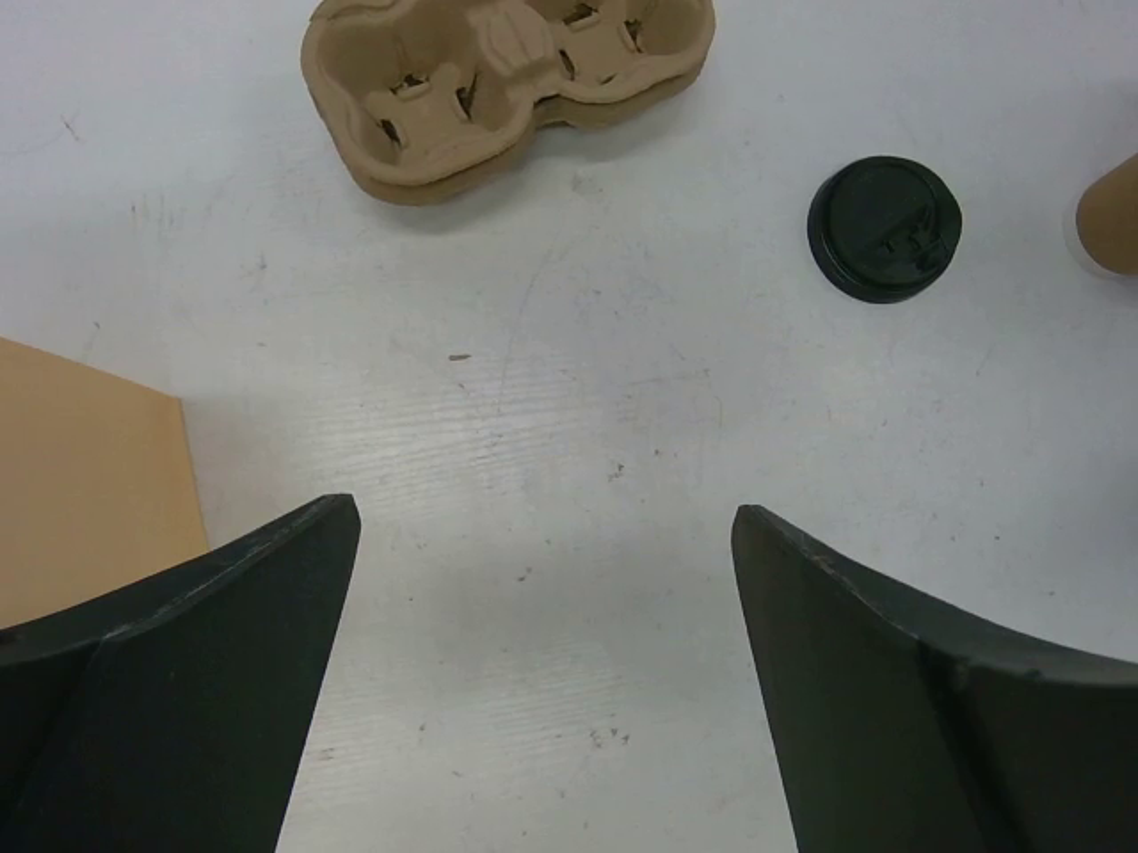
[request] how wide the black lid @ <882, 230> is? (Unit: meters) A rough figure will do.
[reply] Somewhere near 0.09 meters.
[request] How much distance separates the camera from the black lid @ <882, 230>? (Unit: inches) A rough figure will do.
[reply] The black lid @ <882, 230> sits about 16 inches away.
